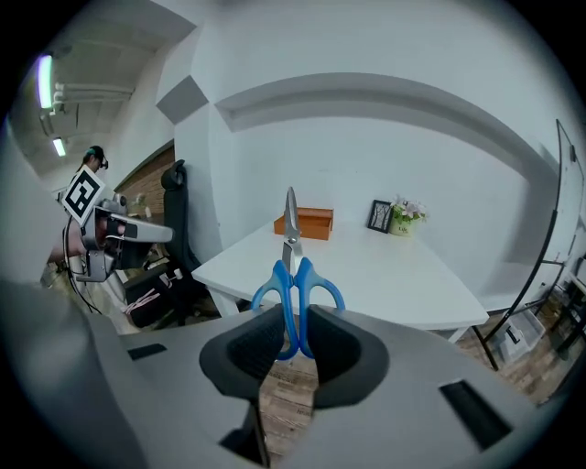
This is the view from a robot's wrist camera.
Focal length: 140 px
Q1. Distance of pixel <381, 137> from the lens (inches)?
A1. 23.3 inches

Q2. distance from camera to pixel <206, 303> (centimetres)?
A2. 117.5 centimetres

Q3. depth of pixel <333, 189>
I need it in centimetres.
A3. 77.7 centimetres

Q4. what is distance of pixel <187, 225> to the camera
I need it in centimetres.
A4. 73.7 centimetres

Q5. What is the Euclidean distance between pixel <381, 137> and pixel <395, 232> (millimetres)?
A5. 525 millimetres

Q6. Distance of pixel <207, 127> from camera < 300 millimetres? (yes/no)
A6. No

